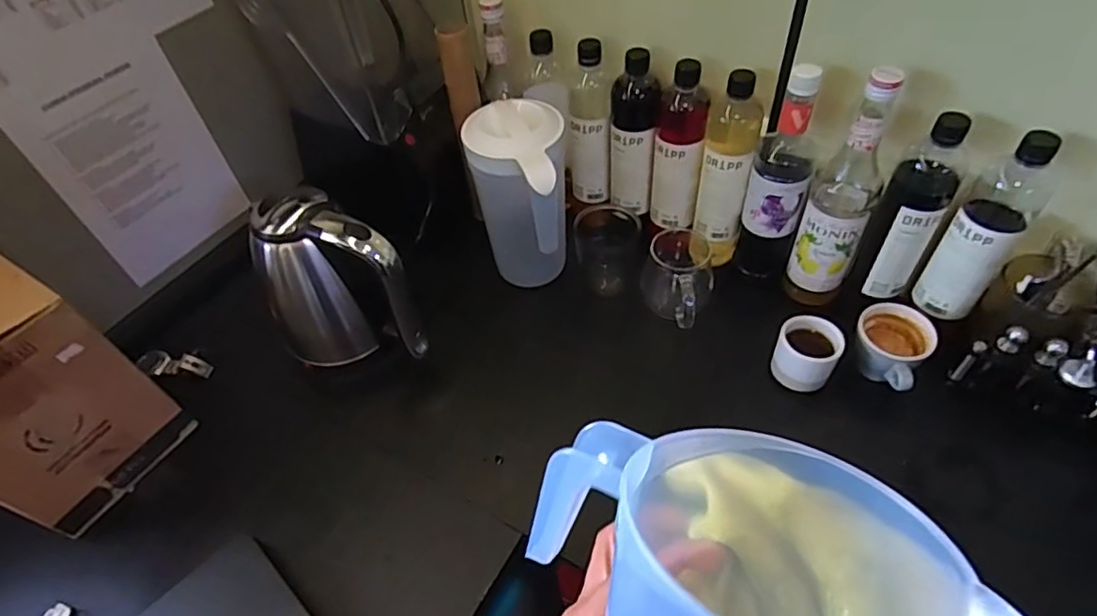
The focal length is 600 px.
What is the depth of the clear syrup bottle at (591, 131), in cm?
84.0
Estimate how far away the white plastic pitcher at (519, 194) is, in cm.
78.0
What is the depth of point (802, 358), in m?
0.677
